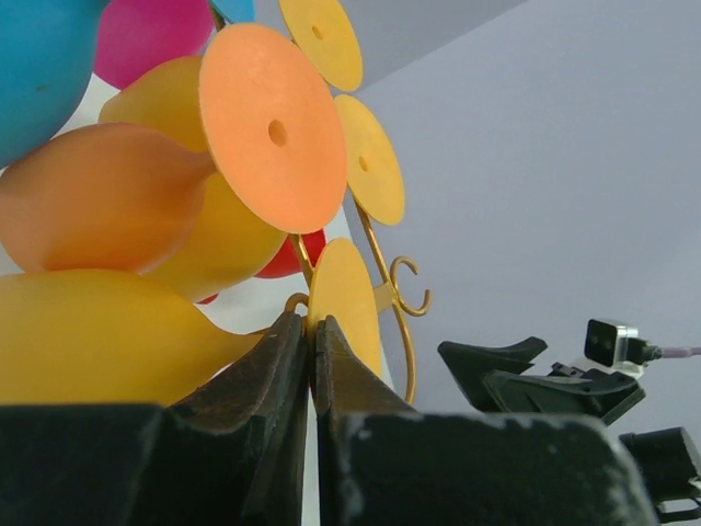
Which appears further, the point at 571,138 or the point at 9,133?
the point at 571,138

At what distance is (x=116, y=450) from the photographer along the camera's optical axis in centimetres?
3.2

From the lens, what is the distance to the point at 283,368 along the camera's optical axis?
97 mm

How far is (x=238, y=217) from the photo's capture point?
27.6 cm

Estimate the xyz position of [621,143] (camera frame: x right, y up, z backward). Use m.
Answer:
(0.436, 0.193, -0.784)

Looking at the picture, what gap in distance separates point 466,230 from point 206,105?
80.3cm

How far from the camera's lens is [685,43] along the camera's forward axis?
74.2cm

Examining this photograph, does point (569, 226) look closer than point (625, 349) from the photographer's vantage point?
No

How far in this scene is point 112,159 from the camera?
19.3cm

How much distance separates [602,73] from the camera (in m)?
0.792

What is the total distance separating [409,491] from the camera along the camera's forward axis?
0.102 feet

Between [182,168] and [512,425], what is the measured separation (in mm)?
194

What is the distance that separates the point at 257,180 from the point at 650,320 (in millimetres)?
805

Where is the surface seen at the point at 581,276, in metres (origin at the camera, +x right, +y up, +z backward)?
(0.386, -0.023, -0.815)

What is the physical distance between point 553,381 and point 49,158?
15.04 inches

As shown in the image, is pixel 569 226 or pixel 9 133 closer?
pixel 9 133

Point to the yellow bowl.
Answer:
(76, 341)

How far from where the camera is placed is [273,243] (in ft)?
0.972
